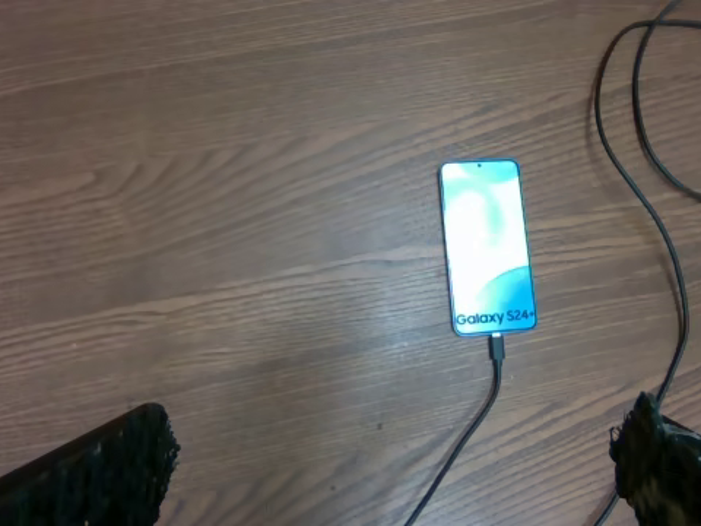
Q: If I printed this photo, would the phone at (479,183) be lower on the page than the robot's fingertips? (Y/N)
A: N
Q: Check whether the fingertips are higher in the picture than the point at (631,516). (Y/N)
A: Y
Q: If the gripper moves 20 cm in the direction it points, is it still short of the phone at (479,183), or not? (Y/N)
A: Y
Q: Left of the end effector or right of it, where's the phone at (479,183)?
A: right
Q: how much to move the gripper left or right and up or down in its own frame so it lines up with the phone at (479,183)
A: 6.9 cm right, then 5.3 cm down
